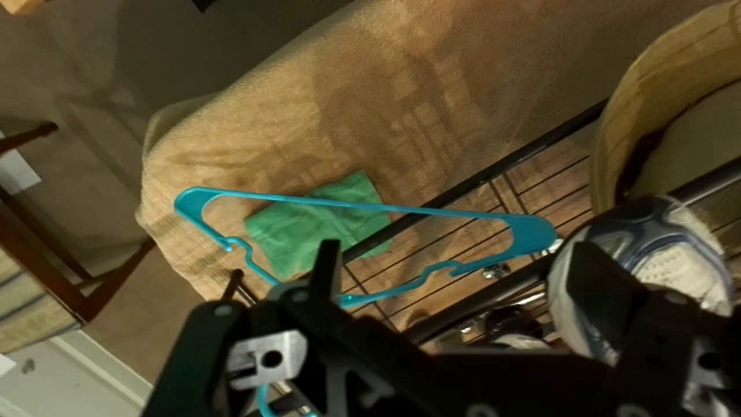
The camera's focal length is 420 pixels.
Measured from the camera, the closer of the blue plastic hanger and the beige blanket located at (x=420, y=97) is the blue plastic hanger.
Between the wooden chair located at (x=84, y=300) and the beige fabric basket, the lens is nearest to the beige fabric basket.
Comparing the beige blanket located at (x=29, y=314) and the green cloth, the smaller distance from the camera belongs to the green cloth.
